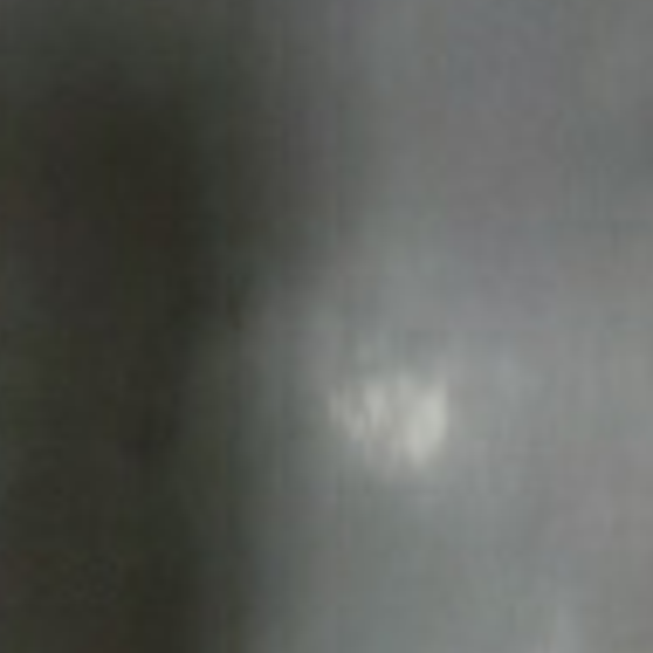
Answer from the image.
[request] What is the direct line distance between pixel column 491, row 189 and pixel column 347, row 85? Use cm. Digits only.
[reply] 2.0
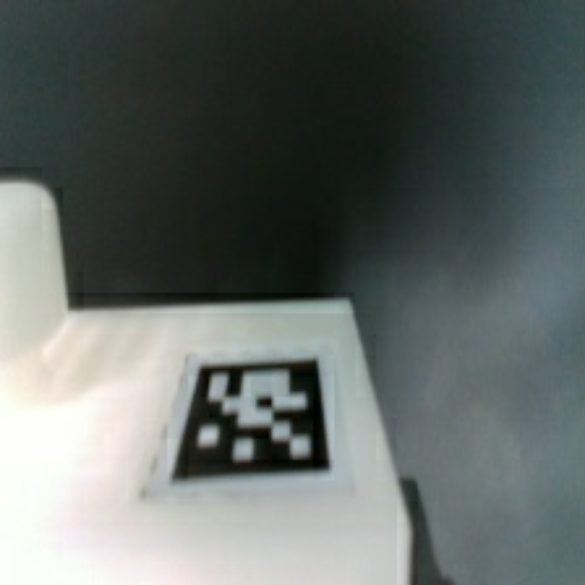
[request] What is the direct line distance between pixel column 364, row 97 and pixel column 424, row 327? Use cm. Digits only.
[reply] 3.7
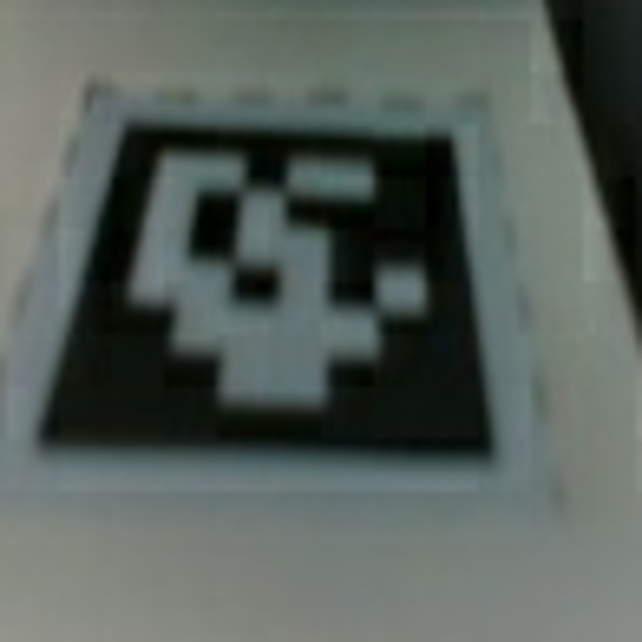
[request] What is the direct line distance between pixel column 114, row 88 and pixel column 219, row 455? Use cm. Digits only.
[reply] 2.4
